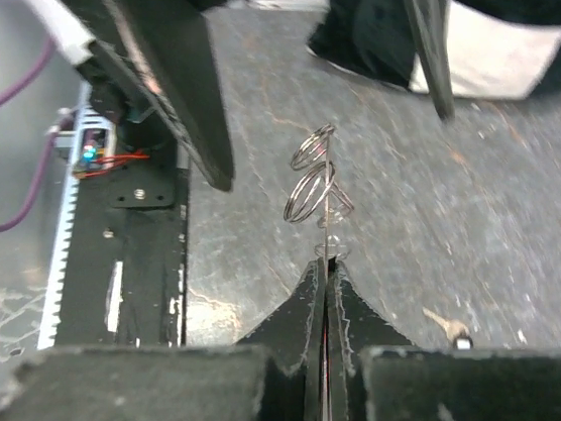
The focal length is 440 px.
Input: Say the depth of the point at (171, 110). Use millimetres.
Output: I'd say 148 millimetres.
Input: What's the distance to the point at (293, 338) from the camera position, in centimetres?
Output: It's roughly 8.2 centimetres from the lens.
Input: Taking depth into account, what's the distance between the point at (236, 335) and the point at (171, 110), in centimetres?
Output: Roughly 32.7 centimetres in a straight line.
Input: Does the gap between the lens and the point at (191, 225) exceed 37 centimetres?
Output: Yep
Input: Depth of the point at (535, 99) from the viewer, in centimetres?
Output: 59.2 centimetres from the camera.
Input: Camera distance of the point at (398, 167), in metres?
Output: It's 0.531 metres away.
